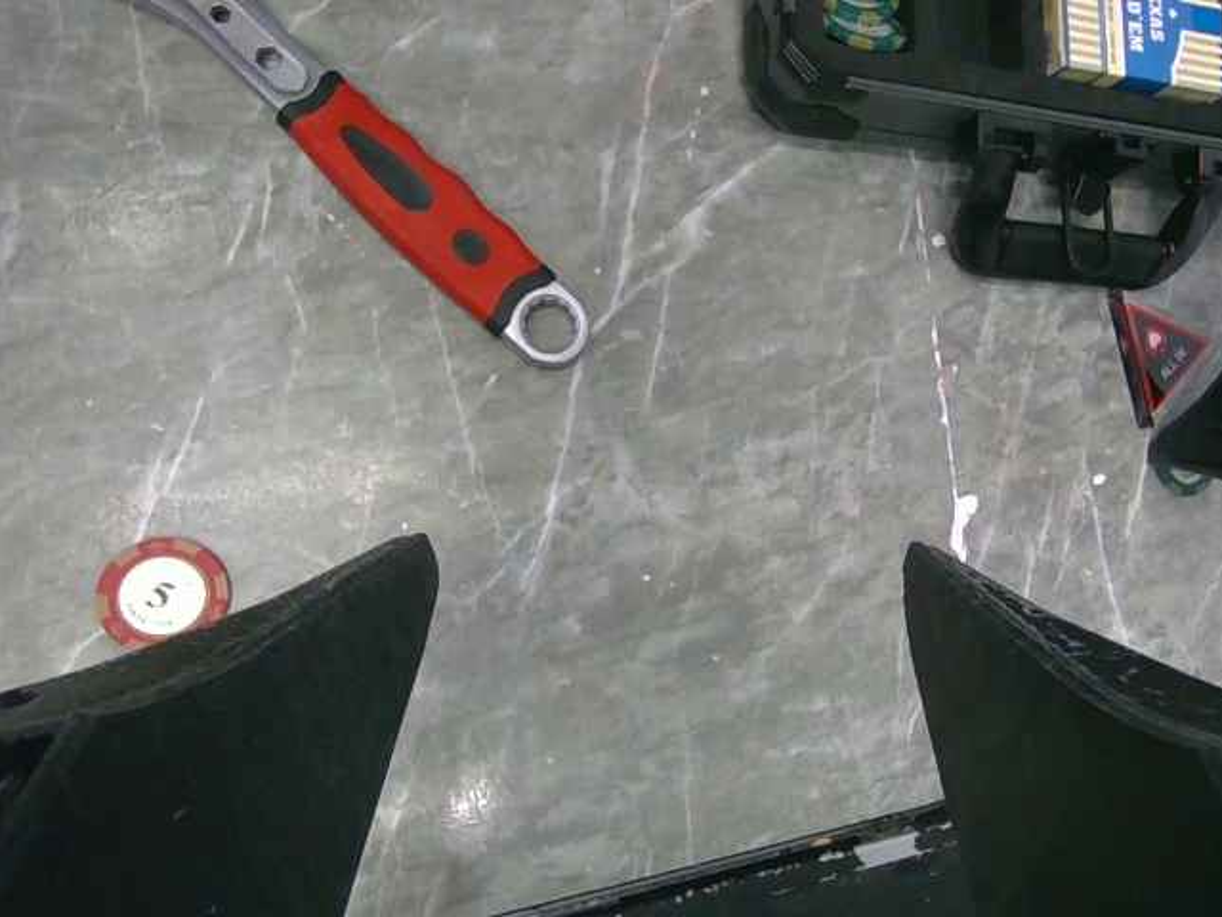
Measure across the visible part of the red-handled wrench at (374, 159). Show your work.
True size ~ 3.2 cm
Edges: (342, 194), (402, 130)
Size in the image = sqrt((402 - 342)**2 + (194 - 130)**2) = 88 px
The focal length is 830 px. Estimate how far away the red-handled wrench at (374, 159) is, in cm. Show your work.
Depth = focal length * true size / size in the image = 830 * 3.2 / 88 = 30.2 cm
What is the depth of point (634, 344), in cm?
33.8
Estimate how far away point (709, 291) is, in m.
0.349
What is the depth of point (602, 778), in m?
0.323
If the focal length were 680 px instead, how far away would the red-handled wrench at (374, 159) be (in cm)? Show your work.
Depth = focal length * true size / size in the image = 680 * 3.2 / 88 = 24.7 cm
